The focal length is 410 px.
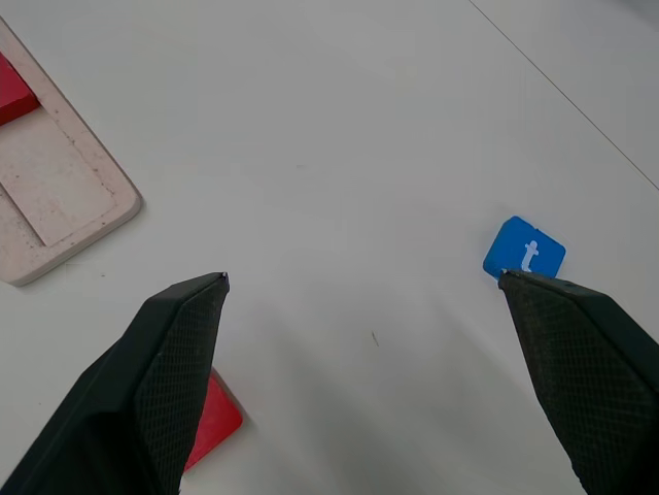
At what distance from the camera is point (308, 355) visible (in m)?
0.172

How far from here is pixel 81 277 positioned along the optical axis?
0.167m

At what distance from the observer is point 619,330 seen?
0.066 metres

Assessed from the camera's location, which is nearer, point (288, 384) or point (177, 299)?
point (177, 299)

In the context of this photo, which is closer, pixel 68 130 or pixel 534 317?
pixel 534 317

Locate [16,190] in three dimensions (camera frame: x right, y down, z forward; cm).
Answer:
(-13.0, -2.4, 17.1)

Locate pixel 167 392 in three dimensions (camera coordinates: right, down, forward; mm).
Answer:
(-25, 24, 66)

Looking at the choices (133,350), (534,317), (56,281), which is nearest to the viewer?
(133,350)

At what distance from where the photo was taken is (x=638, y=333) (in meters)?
0.066

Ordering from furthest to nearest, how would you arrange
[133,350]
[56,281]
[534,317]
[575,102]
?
[575,102] → [56,281] → [534,317] → [133,350]

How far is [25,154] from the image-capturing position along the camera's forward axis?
0.580 ft

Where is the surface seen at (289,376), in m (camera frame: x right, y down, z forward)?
(-0.014, 0.054, 0.168)

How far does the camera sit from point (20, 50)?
0.615ft

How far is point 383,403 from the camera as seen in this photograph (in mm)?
171

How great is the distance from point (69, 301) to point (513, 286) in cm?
16.3

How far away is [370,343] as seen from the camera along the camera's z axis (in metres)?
0.179

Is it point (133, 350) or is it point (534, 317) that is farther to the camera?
point (534, 317)

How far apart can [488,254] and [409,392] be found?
7.6cm

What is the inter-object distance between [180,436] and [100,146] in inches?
6.20

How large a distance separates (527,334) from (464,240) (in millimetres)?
118

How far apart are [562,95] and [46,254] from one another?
11.65 inches

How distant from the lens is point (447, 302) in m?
0.192

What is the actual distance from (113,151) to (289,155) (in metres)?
0.081
